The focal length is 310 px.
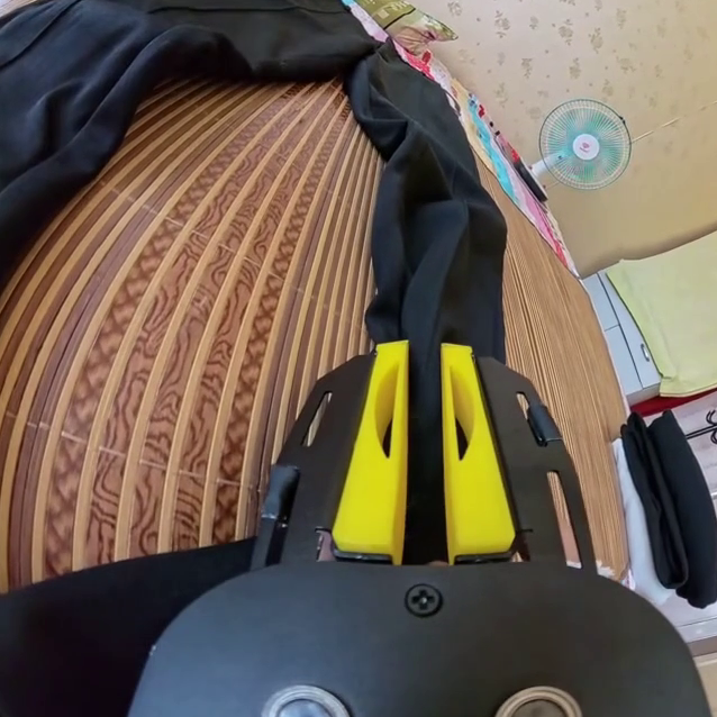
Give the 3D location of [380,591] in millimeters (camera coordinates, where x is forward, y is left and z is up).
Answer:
(45, -2, -39)

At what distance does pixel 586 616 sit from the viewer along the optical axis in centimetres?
3.3

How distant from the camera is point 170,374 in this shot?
0.096 meters

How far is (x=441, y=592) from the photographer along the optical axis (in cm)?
4.3

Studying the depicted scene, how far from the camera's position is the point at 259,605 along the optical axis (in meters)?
0.045

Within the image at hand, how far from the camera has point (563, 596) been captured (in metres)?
0.037

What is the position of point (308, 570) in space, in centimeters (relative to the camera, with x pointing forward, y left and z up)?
(5.1, 1.1, -3.8)

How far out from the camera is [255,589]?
0.048 metres

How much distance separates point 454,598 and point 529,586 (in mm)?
13

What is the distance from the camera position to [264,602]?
0.046m

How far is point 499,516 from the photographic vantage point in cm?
5.9

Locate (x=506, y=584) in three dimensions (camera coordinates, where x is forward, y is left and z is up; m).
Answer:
(0.041, -0.023, -0.039)

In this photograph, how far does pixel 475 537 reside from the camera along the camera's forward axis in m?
0.056
